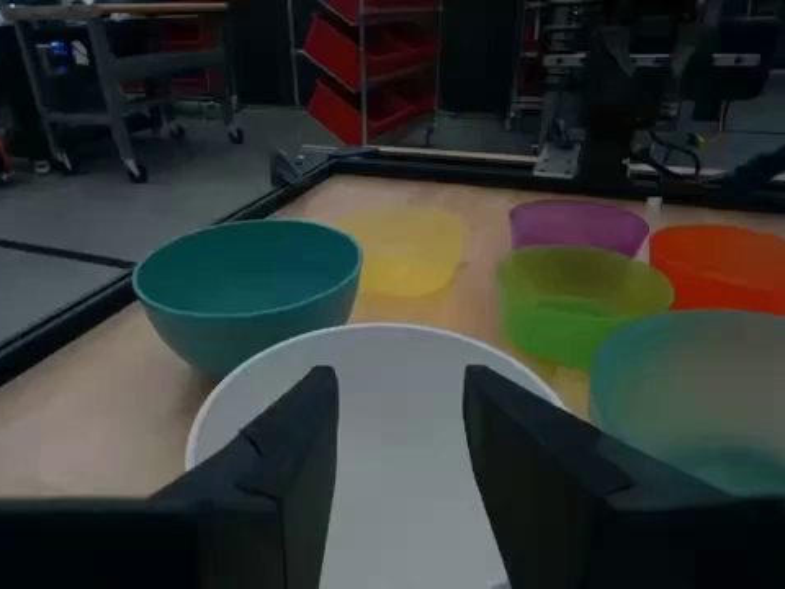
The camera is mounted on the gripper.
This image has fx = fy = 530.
In this gripper-camera view, which is farther from the fingertips: the orange bowl seen at [705, 252] or the blue bowl seen at [247, 283]?
the orange bowl

If the robot picked up the orange bowl seen at [705, 252] and set it down at the white bowl seen at [411, 540], would the object move farther from the camera or closer to the camera?
closer

Relative to the blue bowl seen at [247, 283], is the white bowl seen at [411, 540] on the left or the right in the image?
right

The gripper should line up with the white bowl seen at [411, 540]. Does that mean moving down or up in the image?
down

